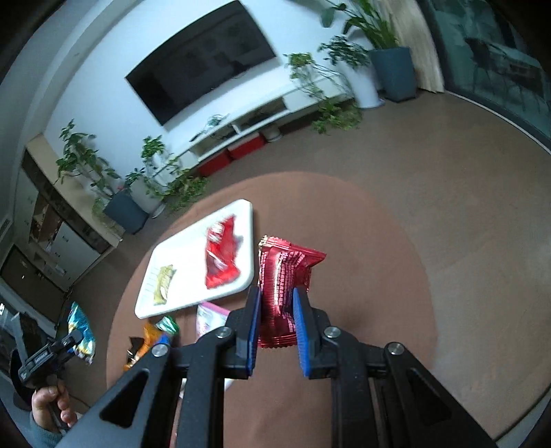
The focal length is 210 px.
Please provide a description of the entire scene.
A brown table with a rounded edge stands in a room, bearing a white tray and several colourful packets, while a black gripper holds a shiny packet in the foreground. At the left edge, a person's hand is beside another gripping device that holds a blue packet. A wall-mounted television, a low white cabinet and potted plants are visible in the background.
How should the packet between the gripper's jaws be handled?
It should be held with gentle, steady pressure so that the wrapper is neither crushed nor torn.
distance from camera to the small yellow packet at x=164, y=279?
404mm
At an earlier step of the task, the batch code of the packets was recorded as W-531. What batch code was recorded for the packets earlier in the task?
The recorded batch code was W-531.
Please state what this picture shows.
The picture shows a black gripper holding a shiny packet above a brown table with a white tray and other packets, in a room with a television and potted plants.
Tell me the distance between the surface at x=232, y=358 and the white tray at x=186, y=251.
421mm
